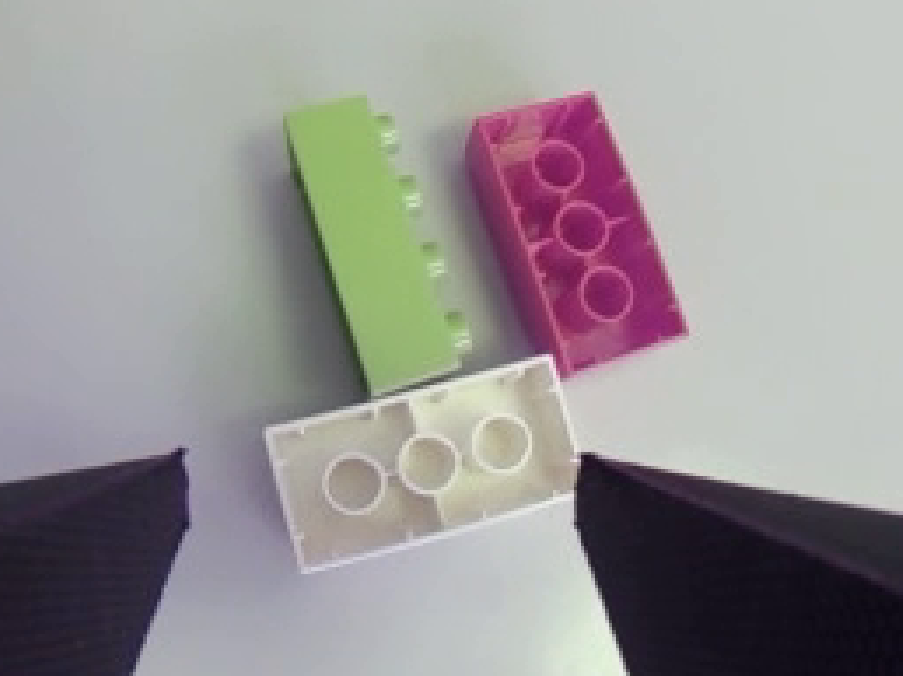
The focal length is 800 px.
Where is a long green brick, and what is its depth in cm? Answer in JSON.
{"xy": [376, 236], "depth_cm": 16.4}
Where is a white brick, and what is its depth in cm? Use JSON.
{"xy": [428, 467], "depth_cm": 16.3}
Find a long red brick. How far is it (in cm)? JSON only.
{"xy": [575, 232], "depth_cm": 18.3}
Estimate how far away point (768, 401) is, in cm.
19.1
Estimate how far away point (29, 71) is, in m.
0.203
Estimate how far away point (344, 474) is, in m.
0.162
